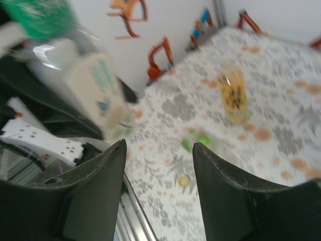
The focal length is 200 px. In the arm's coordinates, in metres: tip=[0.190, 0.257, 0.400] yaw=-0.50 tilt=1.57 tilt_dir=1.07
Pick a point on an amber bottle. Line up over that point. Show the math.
Amber bottle: pixel (233, 96)
Spot straight below the gripper: (232, 236)
Gap right in the picture ≈ 0.079 m
Gap up in the picture ≈ 0.270 m
Picture right, in the arm's axes = (cos(yaw), sin(yaw)) = (cos(-0.50), sin(-0.50)) = (0.878, -0.479)
Picture up, in the arm's axes = (-sin(yaw), cos(yaw)) = (0.479, 0.878)
Move = gap right × picture right + gap up × picture up = 0.079 × (0.878, -0.479) + 0.270 × (0.479, 0.878) = (0.199, 0.199) m
Target = tip + move = (0.190, 0.257) + (0.199, 0.199) = (0.389, 0.456) m
Length of the move = √(0.199² + 0.199²) = 0.281 m
Already lined up (within 0.02 m)? 0.281 ≥ 0.02, so no
